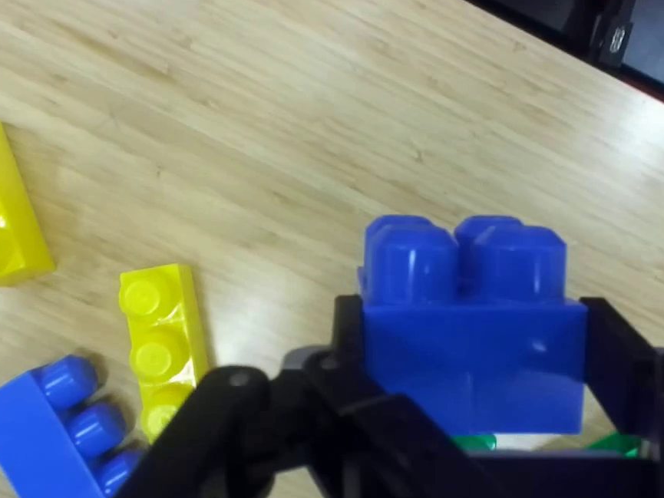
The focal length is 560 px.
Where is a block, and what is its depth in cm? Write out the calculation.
Position in the image: (474, 361)
Edges: (364, 326), (586, 326)
Size in the image = 586 - 364 = 222 px
Real size ≈ 6.0 cm
Depth = focal length × real size / size in the image = 560 × 6.0 / 222 = 15.1 cm
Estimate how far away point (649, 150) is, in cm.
37.8
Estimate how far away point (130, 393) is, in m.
0.34
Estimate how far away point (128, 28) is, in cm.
34.6
